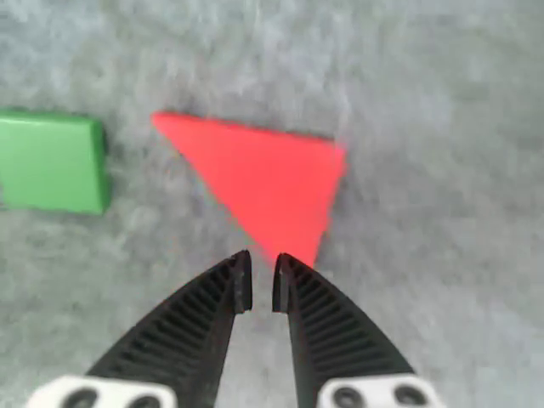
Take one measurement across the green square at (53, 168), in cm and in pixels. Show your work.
Real size ≈ 3.6 cm
Opposite edges: (51, 209), (58, 113)
Apparent size = √((58 - 51)² + (209 - 113)²) = 96 px
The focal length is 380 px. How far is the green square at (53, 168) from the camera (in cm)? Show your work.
Depth = focal length · real size / apparent size = 380 · 3.6 / 96 = 14.2 cm
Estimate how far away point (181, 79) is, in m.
0.135
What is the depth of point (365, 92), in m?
0.139
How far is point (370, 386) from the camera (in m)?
0.074
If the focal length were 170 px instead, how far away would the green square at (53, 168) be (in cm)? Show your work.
Depth = focal length · real size / apparent size = 170 · 3.6 / 96 = 6.4 cm
